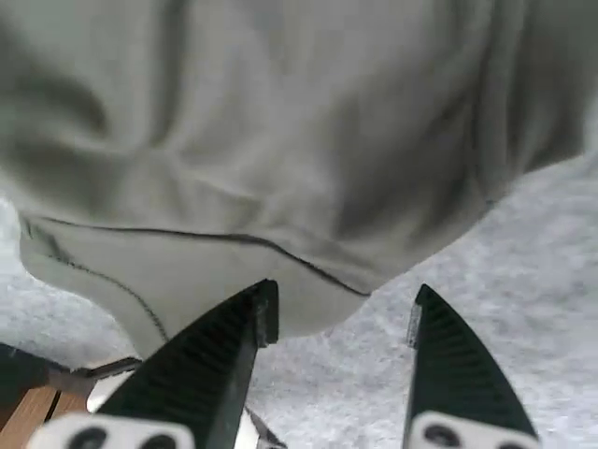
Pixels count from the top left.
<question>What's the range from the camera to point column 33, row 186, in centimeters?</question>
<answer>15.6 centimeters.</answer>
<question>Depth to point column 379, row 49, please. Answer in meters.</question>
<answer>Its depth is about 0.105 meters.</answer>
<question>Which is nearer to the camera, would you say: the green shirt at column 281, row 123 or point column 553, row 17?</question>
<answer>Closer: point column 553, row 17</answer>
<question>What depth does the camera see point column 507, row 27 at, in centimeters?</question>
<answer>It's about 9.7 centimeters away.</answer>
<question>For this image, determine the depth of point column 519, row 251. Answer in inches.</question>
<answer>5.4 inches from the camera.</answer>
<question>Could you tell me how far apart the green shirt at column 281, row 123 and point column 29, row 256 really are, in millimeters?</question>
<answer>About 142 millimeters, straight-line.</answer>
